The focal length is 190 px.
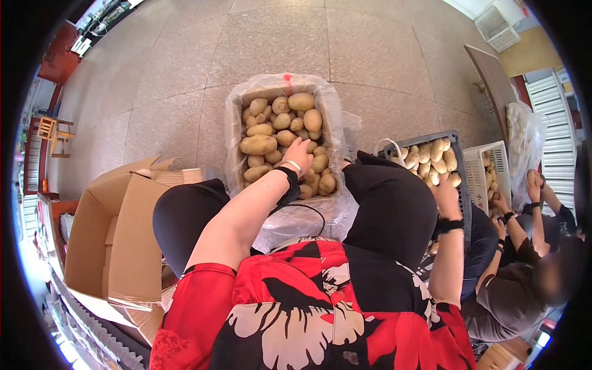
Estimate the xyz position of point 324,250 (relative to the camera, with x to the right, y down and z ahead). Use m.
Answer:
(0.036, 0.092, 0.274)

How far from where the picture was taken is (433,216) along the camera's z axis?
306mm

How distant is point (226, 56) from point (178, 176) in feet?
2.137

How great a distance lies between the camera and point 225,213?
11.36 inches

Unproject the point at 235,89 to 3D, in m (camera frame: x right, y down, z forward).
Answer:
(-0.218, -0.337, 0.553)

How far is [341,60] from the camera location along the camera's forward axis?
0.744 m

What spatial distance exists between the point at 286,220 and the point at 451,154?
646mm

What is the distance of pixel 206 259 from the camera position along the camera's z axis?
21.7cm

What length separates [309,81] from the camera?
21.80 inches

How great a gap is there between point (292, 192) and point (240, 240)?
0.210 m

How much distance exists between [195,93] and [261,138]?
0.536m

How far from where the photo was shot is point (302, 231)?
660mm

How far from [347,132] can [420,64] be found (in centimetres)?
70.2

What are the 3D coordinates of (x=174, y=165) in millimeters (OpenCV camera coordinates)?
(-601, -111, 758)

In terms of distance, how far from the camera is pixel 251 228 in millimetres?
319

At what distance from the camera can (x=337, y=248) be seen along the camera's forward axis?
10.94 inches

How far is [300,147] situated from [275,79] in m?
0.271

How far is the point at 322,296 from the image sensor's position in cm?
19.1
